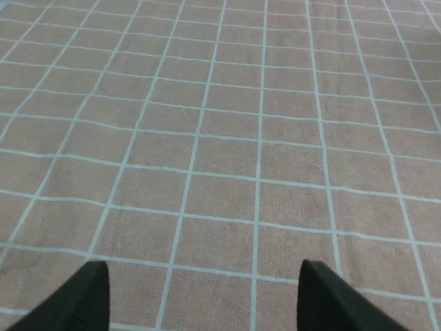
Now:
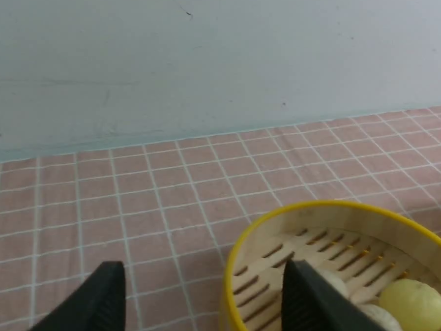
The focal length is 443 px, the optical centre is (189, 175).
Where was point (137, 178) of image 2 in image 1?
out of view
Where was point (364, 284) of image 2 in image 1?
out of view
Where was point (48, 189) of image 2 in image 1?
out of view
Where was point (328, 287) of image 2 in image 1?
on the gripper
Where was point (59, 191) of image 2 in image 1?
out of view
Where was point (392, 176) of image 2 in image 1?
out of view
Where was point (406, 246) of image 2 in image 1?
out of view
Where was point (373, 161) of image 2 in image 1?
out of view
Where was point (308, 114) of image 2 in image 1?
out of view
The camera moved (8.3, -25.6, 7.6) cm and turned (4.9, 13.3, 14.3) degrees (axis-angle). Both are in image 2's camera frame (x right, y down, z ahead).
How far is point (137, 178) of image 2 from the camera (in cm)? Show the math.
Same point in image 1: out of view, so can't triangulate
Depth ~ 58.6 cm
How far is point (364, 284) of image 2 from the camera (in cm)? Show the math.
Same point in image 1: out of view, so can't triangulate
Depth ~ 41.7 cm
